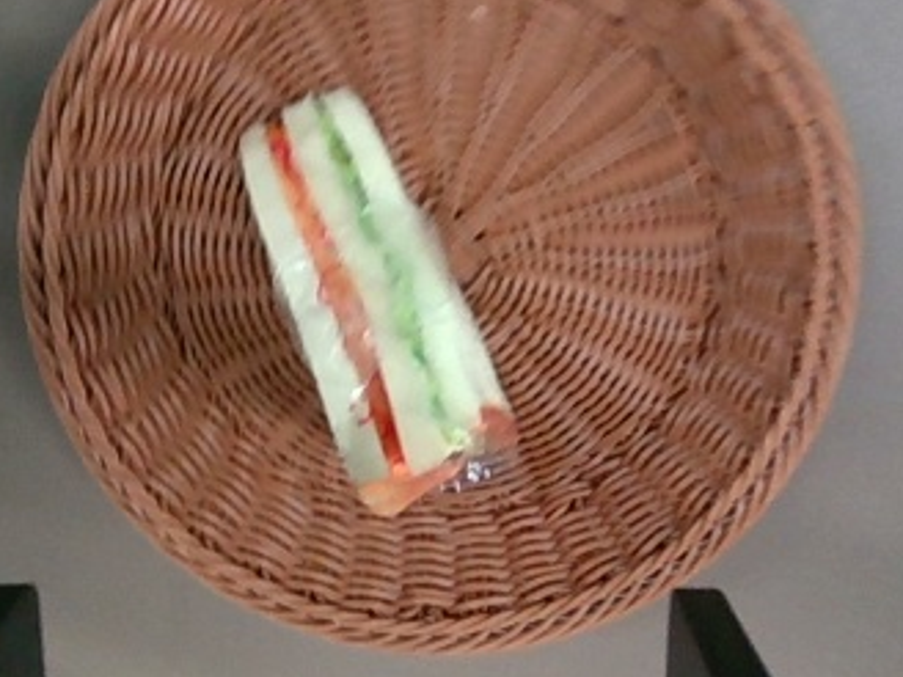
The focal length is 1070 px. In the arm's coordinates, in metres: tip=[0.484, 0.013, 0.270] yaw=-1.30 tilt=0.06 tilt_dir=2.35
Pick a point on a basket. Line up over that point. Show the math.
Basket: at (604, 108)
Going straight down, the gripper lands at: (428, 325)
Offset right in the picture ≈ 0.061 m
Offset up in the picture ≈ 0.061 m
Picture right, in the arm's axes = (cos(yaw), sin(yaw)) = (cos(-1.30), sin(-1.30)) = (0.267, -0.964)
Picture up, in the arm's axes = (-sin(yaw), cos(yaw)) = (0.964, 0.267)
Move = offset right · picture right + offset up · picture up = 0.061 · (0.267, -0.964) + 0.061 · (0.964, 0.267) = (0.075, -0.043) m
New position = tip + move = (0.484, 0.013) + (0.075, -0.043) = (0.559, -0.030) m
Distance to move = √(0.075² + (-0.043)²) = 0.086 m
Lined up to begin with (within 0.02 m)? 0.086 ≥ 0.02, so no
